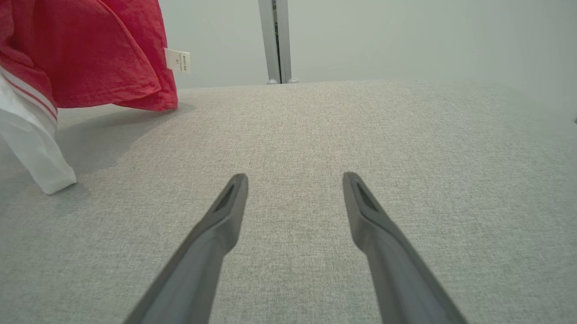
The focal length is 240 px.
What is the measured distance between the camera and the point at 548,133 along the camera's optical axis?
0.905 feet

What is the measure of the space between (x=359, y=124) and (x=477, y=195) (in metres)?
0.138

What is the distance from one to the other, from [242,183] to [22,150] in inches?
9.34

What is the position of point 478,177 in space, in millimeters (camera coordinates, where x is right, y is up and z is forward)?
(178, -14, 222)

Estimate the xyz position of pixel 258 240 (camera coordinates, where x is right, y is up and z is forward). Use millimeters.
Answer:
(-23, -60, 184)

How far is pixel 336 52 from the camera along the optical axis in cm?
71.2

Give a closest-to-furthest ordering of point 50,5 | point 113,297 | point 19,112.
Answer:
point 113,297, point 19,112, point 50,5

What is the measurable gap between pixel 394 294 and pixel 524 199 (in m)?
0.225

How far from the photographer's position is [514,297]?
0.484 ft

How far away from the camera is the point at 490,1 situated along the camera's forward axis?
0.602 m

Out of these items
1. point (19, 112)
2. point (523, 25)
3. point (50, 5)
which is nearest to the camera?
point (19, 112)

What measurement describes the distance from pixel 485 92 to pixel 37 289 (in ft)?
1.873

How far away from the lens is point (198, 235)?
7.5cm

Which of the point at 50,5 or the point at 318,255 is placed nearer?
the point at 318,255

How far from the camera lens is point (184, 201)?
0.214 metres

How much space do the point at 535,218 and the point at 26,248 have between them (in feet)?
1.388

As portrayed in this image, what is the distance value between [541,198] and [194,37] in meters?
0.811

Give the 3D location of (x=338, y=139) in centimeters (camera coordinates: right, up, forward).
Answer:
(5.7, 2.6, 27.2)

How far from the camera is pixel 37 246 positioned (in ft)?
0.623

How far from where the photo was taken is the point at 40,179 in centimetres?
21.8

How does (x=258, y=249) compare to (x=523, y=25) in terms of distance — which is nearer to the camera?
(x=258, y=249)

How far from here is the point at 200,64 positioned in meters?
0.751

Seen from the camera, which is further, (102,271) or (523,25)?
(523,25)
